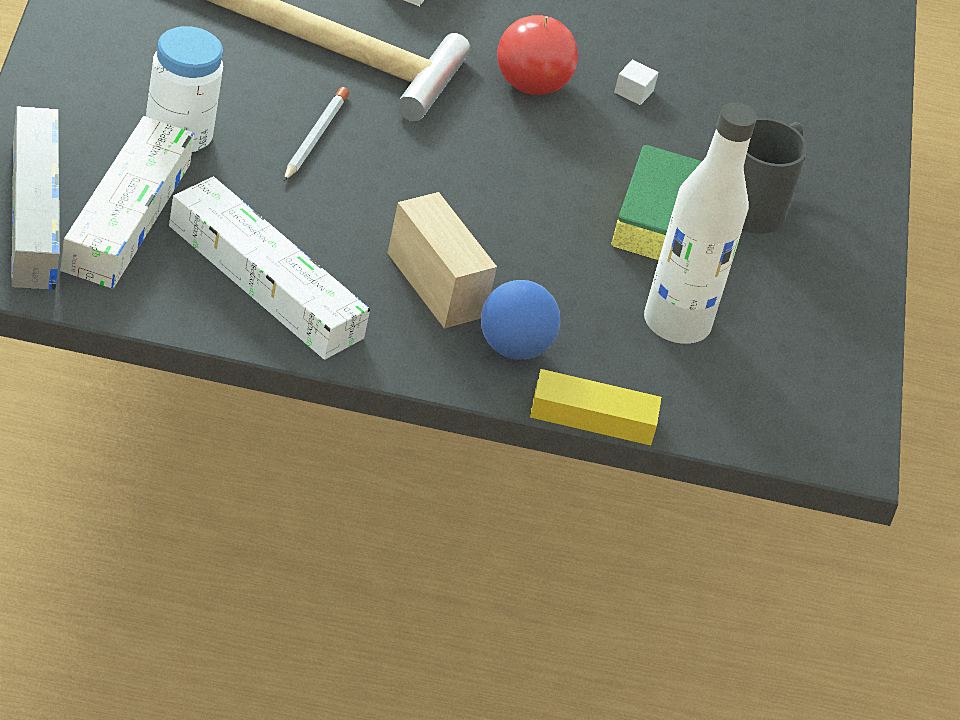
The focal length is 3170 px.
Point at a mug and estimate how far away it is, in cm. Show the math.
Location: (772, 173)
Edge pixels: (756, 233), (784, 123)
Span in pixels = sqrt((784 - 756)**2 + (233 - 123)**2) = 114 px
Actual span ~ 10.1 cm
Depth = focal length * actual span / span in pixels = 3170 * 10.1 / 114 = 280.9 cm
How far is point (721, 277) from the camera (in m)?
2.671
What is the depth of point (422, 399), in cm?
260.7
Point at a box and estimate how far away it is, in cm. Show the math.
Location: (269, 267)
Edge pixels: (181, 192), (356, 342)
Span in pixels = sqrt((356 - 181)**2 + (342 - 192)**2) = 230 px
Actual span ~ 20.4 cm
Depth = focal length * actual span / span in pixels = 3170 * 20.4 / 230 = 281.2 cm
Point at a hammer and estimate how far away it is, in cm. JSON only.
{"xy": [366, 50], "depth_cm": 289.5}
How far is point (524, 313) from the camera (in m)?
2.615
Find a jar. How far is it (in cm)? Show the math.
Location: (186, 82)
Edge pixels: (179, 127), (193, 27)
Span in pixels = sqrt((193 - 179)**2 + (127 - 27)**2) = 101 px
Actual span ~ 8.7 cm
Depth = focal length * actual span / span in pixels = 3170 * 8.7 / 101 = 273.1 cm
